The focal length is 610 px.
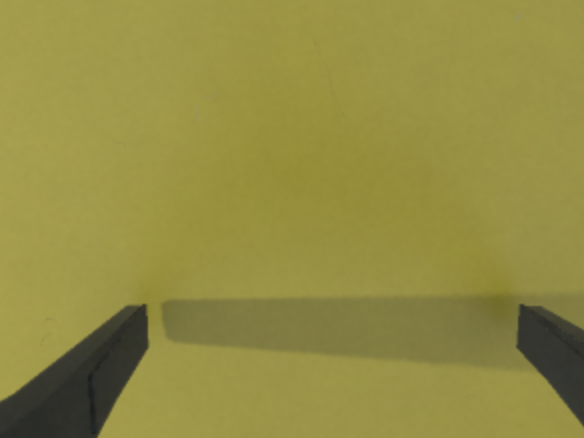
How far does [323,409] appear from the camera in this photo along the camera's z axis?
16.5 centimetres

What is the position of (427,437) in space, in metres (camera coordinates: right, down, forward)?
(0.037, 0.060, 0.168)

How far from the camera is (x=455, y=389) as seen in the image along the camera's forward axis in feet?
0.54

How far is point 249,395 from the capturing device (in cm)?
16.3

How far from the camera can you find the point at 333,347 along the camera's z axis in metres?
0.16

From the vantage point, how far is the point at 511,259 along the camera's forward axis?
0.16 m

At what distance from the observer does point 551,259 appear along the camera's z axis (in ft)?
0.51

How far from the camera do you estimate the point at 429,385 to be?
164 millimetres

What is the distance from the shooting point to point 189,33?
14.1 cm
